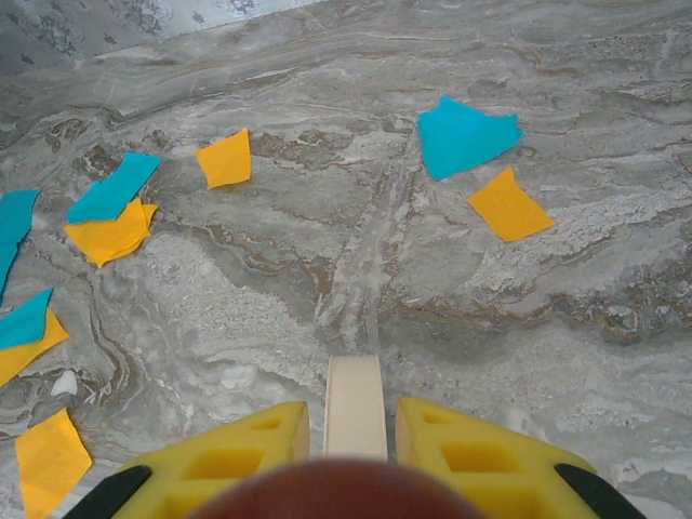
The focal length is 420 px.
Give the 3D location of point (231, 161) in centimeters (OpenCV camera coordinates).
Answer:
(-10.2, -8.7, 37.4)

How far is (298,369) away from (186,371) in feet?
0.26

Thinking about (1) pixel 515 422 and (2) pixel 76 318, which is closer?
(1) pixel 515 422

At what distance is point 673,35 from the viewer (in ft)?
1.11

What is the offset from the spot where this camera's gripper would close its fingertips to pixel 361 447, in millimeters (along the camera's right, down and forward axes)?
(4, 31, 56)

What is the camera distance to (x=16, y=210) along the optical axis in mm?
405

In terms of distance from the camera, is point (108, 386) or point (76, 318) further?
point (76, 318)

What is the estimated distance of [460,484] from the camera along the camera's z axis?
58mm

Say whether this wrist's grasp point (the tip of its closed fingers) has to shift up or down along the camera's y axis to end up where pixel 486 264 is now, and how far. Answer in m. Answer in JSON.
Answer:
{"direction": "up", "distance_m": 0.033}

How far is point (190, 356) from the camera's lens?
29.0 cm

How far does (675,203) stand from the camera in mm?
269

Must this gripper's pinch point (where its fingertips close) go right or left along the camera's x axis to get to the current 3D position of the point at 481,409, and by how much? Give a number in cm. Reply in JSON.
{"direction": "right", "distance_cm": 7.4}

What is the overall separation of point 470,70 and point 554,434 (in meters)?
0.30

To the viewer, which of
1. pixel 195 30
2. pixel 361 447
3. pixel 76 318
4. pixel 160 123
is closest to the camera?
pixel 361 447

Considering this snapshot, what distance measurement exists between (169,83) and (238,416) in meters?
0.37

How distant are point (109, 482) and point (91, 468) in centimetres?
26.1

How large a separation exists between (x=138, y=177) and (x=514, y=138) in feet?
1.07

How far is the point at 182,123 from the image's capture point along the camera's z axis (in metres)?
0.42

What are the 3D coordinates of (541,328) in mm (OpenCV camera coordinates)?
(115, 41, 250)

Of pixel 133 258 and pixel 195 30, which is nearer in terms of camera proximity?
pixel 133 258

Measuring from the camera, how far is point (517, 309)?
0.847ft

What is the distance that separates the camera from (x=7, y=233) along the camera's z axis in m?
0.39

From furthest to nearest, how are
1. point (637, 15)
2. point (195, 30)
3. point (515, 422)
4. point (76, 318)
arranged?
point (195, 30) → point (637, 15) → point (76, 318) → point (515, 422)

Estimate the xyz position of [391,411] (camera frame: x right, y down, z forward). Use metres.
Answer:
(0.026, 0.088, 0.244)

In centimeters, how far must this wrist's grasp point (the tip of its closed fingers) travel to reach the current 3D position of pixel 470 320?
18.4

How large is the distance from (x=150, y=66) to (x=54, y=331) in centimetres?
31.9

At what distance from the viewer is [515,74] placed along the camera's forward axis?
1.164ft
